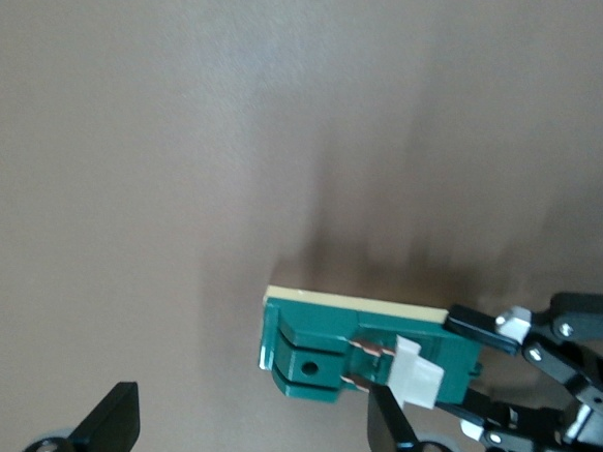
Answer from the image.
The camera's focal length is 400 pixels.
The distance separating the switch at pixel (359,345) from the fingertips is 6.7 cm.
